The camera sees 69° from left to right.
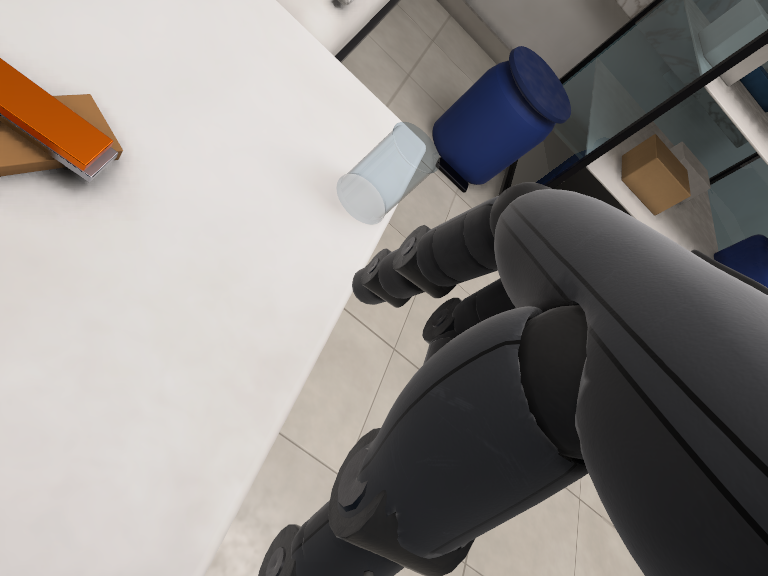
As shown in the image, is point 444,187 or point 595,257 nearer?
point 595,257

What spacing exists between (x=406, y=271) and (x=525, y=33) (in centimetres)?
297.1

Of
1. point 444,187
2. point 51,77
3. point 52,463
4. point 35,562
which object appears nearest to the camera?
point 35,562

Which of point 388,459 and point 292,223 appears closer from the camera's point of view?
point 388,459

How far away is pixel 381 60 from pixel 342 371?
135.7 cm

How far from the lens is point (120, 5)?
47.5 centimetres

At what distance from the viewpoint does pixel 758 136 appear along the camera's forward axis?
1.76 metres

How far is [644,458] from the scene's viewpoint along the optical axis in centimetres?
6.4

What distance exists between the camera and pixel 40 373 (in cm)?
31.7

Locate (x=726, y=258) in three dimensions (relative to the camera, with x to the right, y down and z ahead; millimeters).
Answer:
(1370, -118, 2219)

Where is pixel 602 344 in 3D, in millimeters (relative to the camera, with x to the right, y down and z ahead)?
(30, 8, 77)

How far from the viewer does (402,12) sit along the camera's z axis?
8.118 feet

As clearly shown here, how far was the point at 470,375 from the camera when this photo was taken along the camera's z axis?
0.09 metres

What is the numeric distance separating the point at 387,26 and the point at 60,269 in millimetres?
2272

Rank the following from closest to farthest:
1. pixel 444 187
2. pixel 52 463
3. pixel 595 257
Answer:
1. pixel 595 257
2. pixel 52 463
3. pixel 444 187

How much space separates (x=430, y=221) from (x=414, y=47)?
3.109 ft

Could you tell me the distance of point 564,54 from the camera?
2.78 metres

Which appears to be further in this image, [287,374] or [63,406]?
[287,374]

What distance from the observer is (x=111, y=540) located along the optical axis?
30.3 centimetres

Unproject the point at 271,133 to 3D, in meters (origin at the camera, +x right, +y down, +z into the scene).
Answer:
(-0.106, -0.145, 0.521)

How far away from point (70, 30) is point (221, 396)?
1.017ft

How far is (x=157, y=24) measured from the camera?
49.2 centimetres

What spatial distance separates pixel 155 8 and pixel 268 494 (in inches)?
36.71
